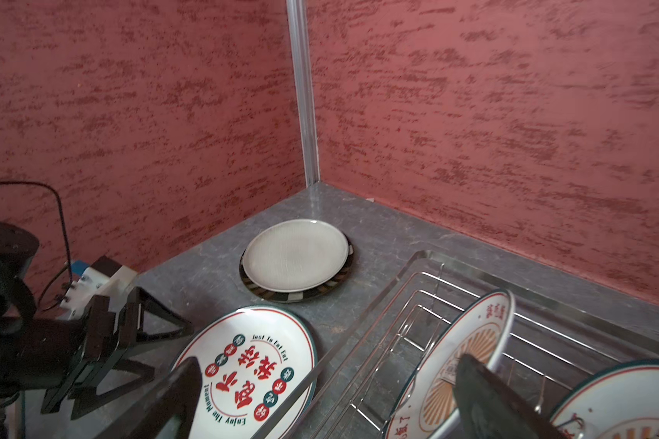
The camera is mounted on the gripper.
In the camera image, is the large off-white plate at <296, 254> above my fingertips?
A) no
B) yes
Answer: B)
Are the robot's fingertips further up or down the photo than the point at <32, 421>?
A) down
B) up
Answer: B)
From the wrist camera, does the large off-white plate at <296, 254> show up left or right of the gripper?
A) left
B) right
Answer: A)
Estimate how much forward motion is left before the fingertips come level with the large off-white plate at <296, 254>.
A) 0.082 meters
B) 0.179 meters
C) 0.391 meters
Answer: C)
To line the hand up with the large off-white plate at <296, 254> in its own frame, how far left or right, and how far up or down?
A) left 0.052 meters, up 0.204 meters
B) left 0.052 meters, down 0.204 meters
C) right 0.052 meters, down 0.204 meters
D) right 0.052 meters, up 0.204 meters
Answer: B)
